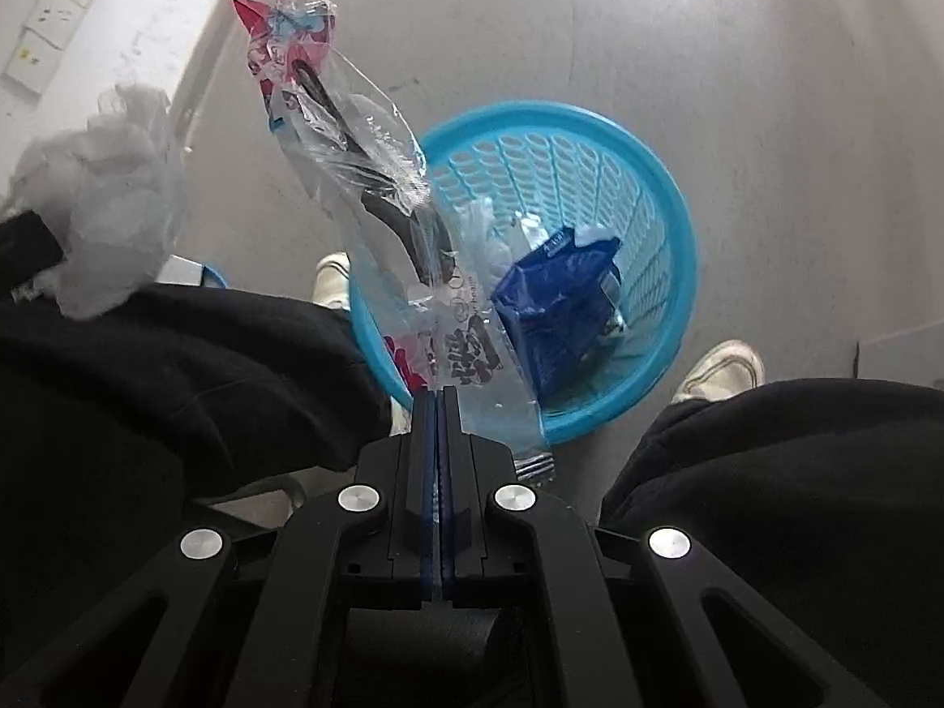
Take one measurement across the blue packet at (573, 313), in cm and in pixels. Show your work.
Actual size: about 11.0 cm
Endpoints: (529, 253), (598, 348)
Apparent size = sqrt((598 - 529)^2 + (348 - 253)^2) = 117 px
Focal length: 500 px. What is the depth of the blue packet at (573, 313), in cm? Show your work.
Depth = focal length * actual size / apparent size = 500 * 11.0 / 117 = 47.0 cm
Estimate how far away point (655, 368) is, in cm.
30.8
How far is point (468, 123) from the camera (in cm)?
40.0
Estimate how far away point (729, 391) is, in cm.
44.9
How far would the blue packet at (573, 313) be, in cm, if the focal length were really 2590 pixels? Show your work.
Depth = focal length * actual size / apparent size = 2590 * 11.0 / 117 = 243.5 cm
